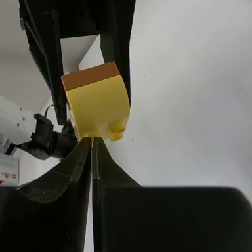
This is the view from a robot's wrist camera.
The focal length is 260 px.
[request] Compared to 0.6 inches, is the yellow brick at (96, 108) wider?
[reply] Yes.
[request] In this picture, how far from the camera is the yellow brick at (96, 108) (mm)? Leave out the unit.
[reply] 138
